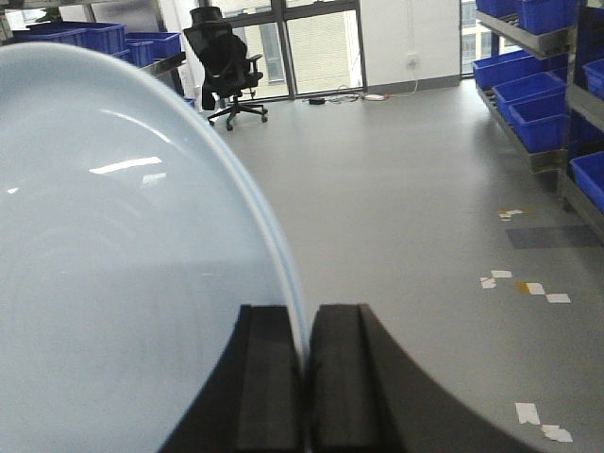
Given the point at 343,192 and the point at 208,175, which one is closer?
the point at 208,175

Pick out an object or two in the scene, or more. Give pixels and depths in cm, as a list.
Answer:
- pale bluish plate (113, 264): 15.2 cm

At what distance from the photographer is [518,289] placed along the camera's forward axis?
5.411 ft

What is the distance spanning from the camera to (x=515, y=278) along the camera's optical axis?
170.0 cm

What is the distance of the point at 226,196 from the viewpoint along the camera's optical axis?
13.6 centimetres

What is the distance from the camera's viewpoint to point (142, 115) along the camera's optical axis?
140 mm

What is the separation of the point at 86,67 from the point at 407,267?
182.2 cm

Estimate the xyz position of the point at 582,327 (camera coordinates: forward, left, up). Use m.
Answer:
(1.443, -0.855, -0.355)

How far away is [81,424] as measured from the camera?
6.23 inches

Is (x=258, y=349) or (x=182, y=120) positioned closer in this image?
(x=258, y=349)

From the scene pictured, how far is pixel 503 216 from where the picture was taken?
6.947 ft

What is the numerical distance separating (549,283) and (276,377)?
1803 mm

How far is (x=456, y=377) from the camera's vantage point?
1.343 meters

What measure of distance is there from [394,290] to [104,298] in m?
1.667

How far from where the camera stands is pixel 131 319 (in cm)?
15.3

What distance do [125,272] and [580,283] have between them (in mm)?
1803

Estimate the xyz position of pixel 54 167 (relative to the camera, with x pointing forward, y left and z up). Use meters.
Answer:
(0.154, 0.081, 0.014)

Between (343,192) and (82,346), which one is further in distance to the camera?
(343,192)
